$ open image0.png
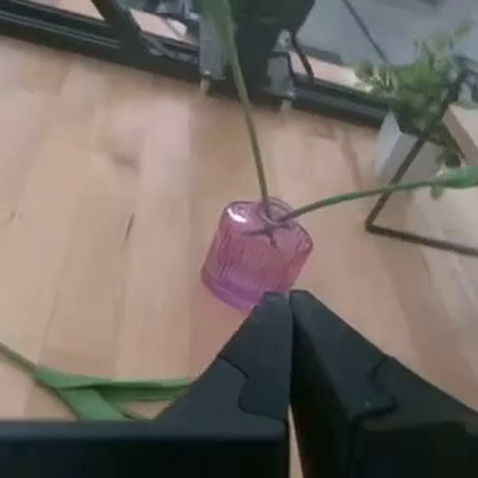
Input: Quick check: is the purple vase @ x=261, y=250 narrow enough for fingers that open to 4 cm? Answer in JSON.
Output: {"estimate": false}
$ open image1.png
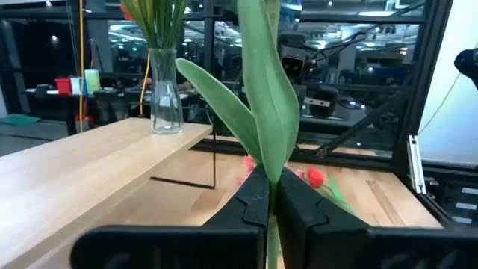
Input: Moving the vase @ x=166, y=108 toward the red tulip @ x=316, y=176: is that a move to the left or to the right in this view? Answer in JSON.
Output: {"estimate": "right"}
